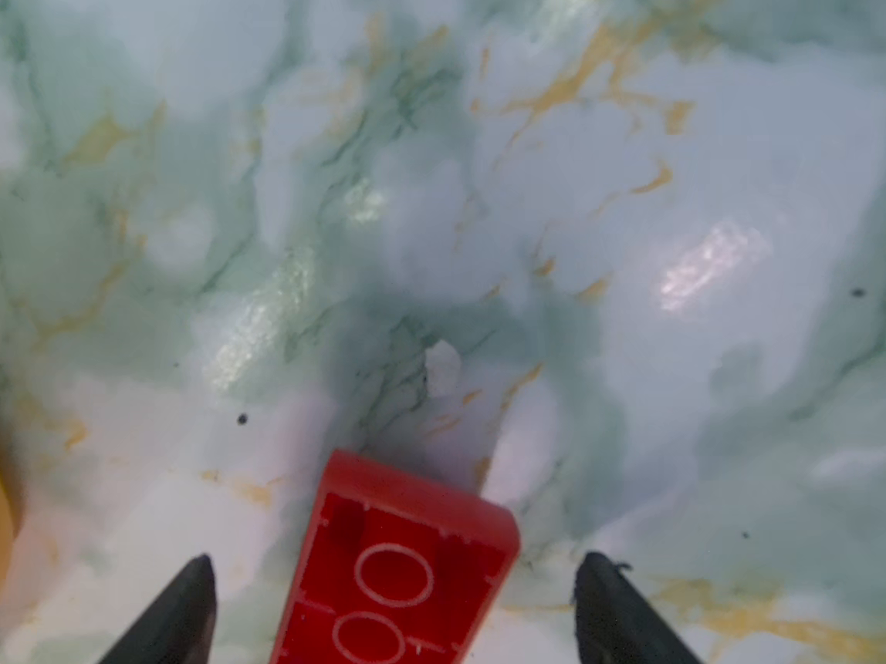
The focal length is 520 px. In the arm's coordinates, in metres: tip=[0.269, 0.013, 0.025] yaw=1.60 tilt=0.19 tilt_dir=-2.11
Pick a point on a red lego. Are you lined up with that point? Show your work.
Red lego: at (410, 550)
Going straight down, the gripper lands at: (385, 586)
Gap right in the picture ≈ 0.004 m
Gap up in the picture ≈ 0.015 m
Picture right, in the arm's axes = (cos(yaw), sin(yaw)) = (cos(1.60), sin(1.60)) = (-0.029, 1.000)
Picture up, in the arm's axes = (-sin(yaw), cos(yaw)) = (-1.000, -0.029)
Move = gap right · picture right + gap up · picture up = 0.004 · (-0.029, 1.000) + 0.015 · (-1.000, -0.029) = (-0.015, 0.004) m
New position = tip + move = (0.269, 0.013) + (-0.015, 0.004) = (0.254, 0.017) m
Length of the move = √((-0.015)² + 0.004²) = 0.016 m
Lined up (within 0.02 m)? 0.016 < 0.02, so yes
